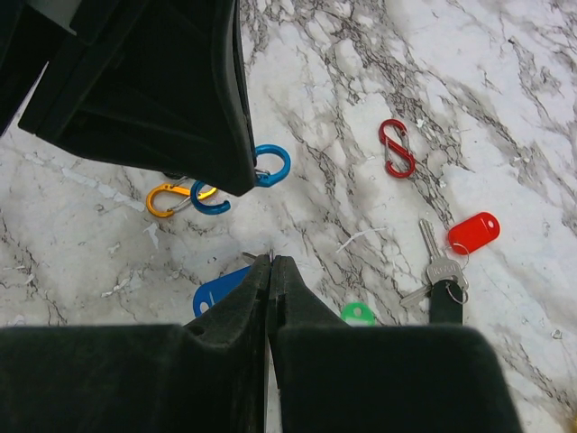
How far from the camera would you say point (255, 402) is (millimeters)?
65 millimeters
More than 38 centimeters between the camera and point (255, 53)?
no
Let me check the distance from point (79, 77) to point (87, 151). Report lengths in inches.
1.4 inches
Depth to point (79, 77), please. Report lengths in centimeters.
8.9 centimeters
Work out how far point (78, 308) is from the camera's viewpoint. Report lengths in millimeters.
214 millimeters
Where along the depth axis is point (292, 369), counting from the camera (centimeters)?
3.2 centimeters
